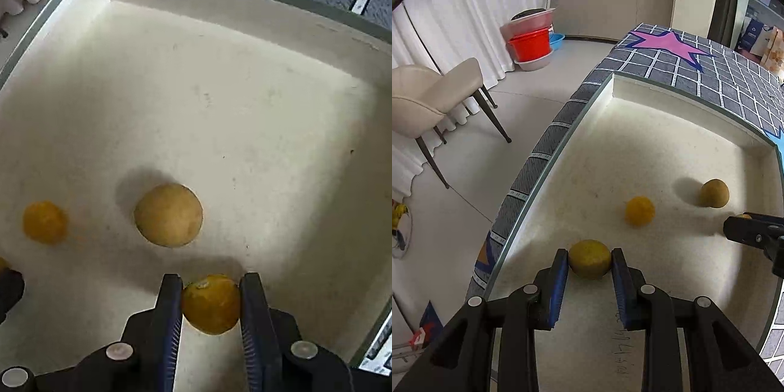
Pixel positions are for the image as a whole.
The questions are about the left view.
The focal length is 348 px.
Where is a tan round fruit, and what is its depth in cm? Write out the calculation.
Location: (168, 215)
Endpoints: (145, 192), (193, 240)
Size in the image = √((193 − 145)² + (240 − 192)²) = 68 px
Real size ≈ 2.4 cm
Depth = focal length × real size / size in the image = 348 × 2.4 / 68 = 12.3 cm
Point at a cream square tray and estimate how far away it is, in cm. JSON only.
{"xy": [273, 0], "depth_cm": 12.0}
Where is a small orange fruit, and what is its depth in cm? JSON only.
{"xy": [45, 221], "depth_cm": 14.6}
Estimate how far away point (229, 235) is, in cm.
13.5
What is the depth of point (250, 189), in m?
0.136
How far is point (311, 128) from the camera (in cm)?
13.4
